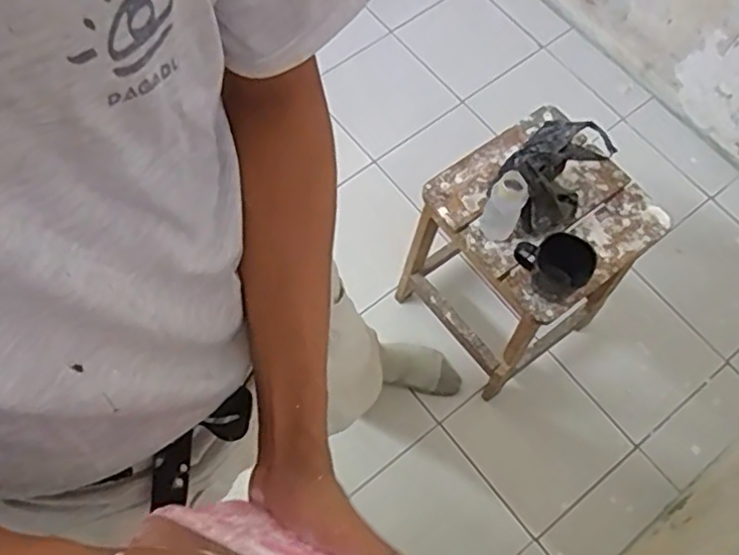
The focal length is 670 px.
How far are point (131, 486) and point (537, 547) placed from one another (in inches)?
43.51

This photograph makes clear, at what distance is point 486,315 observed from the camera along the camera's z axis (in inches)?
61.20

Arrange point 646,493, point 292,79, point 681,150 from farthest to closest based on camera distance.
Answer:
point 681,150 → point 646,493 → point 292,79

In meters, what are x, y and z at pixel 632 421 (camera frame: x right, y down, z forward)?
(0.576, 0.314, 1.464)

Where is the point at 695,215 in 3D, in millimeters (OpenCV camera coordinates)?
(813, -155, 1670)

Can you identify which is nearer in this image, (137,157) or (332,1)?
(137,157)

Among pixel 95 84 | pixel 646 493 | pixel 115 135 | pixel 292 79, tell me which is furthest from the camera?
pixel 646 493

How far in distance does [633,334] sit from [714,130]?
1.922 ft

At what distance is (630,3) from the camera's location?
5.499 feet

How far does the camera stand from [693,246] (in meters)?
1.640

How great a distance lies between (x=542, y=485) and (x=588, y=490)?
0.301 feet

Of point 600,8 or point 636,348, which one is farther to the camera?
point 600,8

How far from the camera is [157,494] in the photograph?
0.463 metres

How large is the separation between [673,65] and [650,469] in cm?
99.3

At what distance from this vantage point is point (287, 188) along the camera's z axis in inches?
17.43

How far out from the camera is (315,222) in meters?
0.444

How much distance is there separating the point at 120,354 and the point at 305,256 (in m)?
0.132

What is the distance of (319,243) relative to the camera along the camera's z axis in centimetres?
44.5

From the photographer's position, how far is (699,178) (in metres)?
1.705

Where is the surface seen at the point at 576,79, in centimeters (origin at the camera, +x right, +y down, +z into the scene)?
(56.9, -54.5, 184.1)

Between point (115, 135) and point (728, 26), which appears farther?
point (728, 26)

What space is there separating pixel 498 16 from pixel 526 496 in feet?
4.513

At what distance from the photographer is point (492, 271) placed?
3.451 feet
